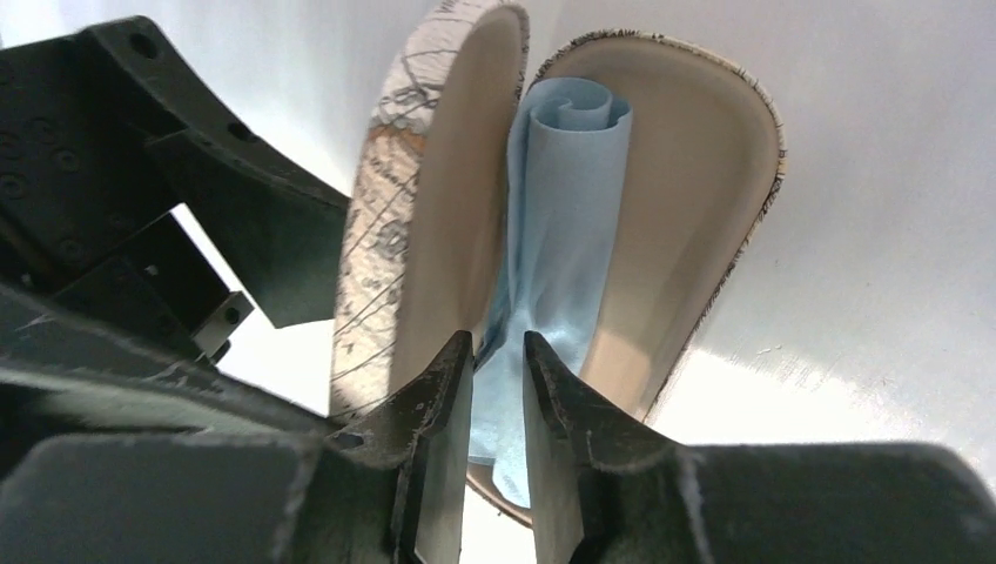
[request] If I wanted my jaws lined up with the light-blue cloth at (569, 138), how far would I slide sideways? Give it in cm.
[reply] right 1.7
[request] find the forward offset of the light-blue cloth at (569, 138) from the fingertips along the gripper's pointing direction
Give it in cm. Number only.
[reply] 1.4
